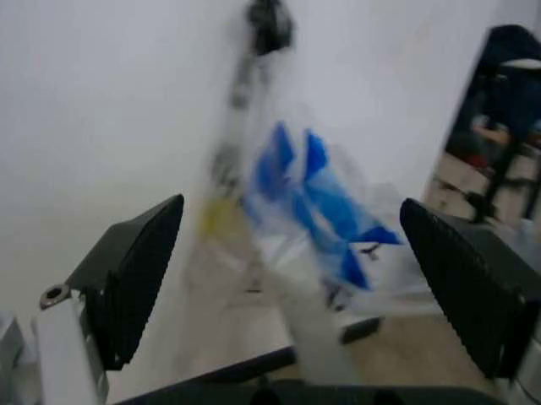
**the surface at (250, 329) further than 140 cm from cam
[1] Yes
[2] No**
[2] No

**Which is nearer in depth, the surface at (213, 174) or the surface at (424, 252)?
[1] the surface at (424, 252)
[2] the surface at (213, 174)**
[1] the surface at (424, 252)

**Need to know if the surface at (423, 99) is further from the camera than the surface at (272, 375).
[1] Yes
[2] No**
[2] No

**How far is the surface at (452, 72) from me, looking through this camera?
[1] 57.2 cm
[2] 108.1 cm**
[1] 57.2 cm

